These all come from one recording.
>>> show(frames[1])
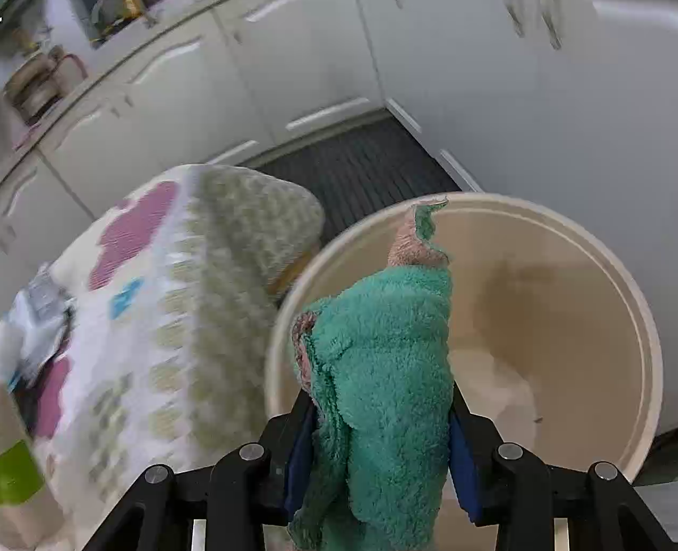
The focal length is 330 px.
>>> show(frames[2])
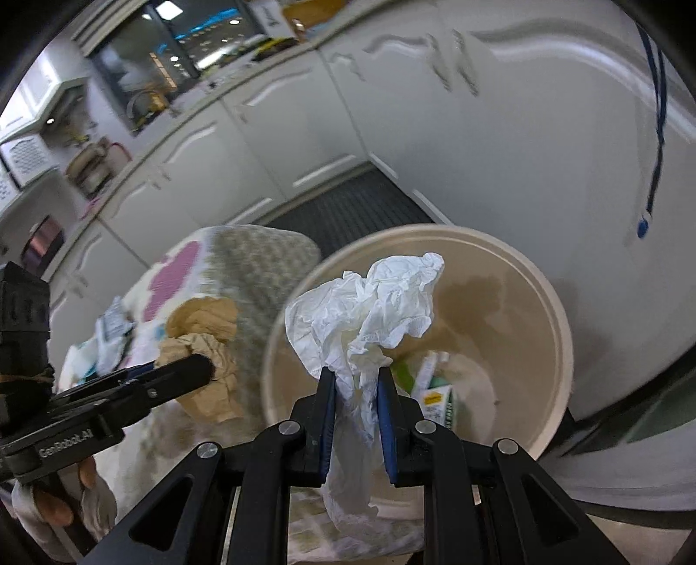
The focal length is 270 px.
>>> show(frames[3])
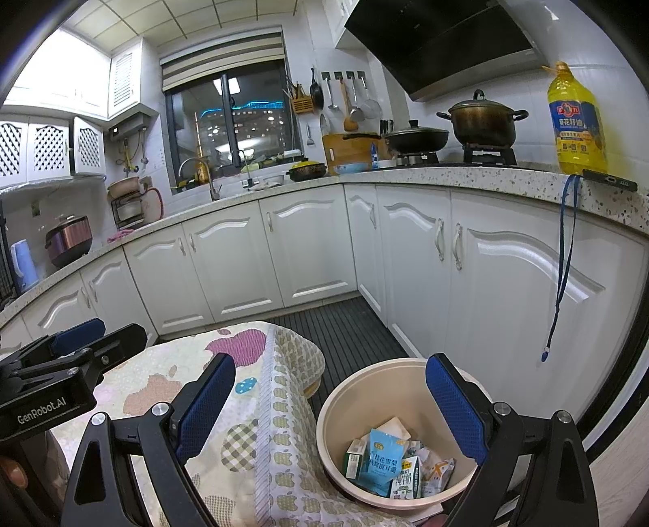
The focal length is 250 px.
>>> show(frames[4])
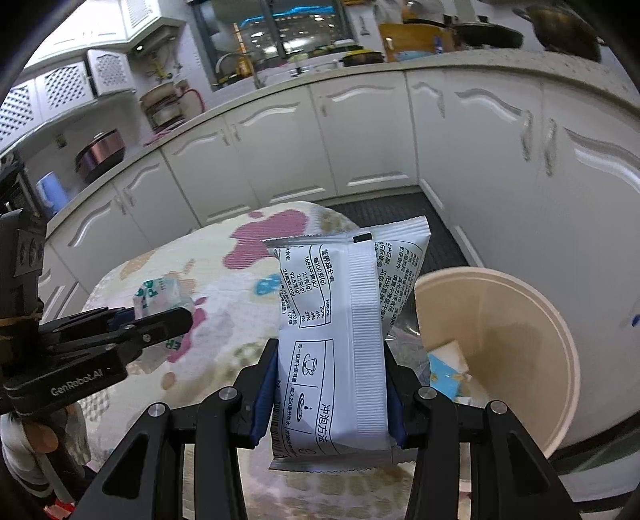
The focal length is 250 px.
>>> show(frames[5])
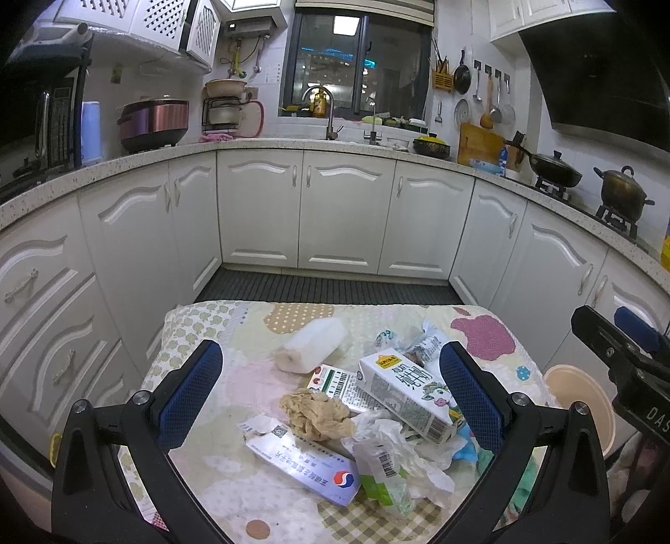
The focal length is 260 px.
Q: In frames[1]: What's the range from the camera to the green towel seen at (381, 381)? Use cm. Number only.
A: 8.9
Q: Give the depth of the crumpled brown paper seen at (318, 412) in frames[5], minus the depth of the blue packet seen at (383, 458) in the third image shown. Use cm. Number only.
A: -16.8
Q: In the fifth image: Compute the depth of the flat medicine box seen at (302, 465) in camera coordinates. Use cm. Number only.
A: 18.5
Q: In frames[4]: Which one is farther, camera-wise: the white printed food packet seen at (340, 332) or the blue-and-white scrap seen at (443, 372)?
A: blue-and-white scrap
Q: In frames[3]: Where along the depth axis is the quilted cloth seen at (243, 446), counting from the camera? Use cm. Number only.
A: 23.6
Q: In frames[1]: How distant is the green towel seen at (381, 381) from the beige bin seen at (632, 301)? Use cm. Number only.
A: 20.0
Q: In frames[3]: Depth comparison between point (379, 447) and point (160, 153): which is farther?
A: point (160, 153)
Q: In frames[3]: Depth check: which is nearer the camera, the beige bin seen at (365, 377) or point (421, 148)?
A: beige bin seen at (365, 377)
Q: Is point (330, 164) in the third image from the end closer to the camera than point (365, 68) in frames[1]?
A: no
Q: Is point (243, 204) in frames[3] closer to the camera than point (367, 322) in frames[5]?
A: no
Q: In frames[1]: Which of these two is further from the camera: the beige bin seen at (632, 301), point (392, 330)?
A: beige bin seen at (632, 301)
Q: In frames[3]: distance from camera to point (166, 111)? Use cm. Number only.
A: 137.5
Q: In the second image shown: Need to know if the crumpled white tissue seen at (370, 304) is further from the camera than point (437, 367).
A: no
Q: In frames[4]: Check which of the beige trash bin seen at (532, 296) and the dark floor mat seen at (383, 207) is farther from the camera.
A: dark floor mat
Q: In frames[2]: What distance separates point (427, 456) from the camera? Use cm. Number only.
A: 6.9
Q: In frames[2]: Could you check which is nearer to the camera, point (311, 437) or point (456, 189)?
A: point (311, 437)
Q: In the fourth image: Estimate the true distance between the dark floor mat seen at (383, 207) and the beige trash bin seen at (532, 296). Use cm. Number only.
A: 109.8
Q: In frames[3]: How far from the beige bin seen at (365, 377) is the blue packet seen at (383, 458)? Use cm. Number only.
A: 16.8
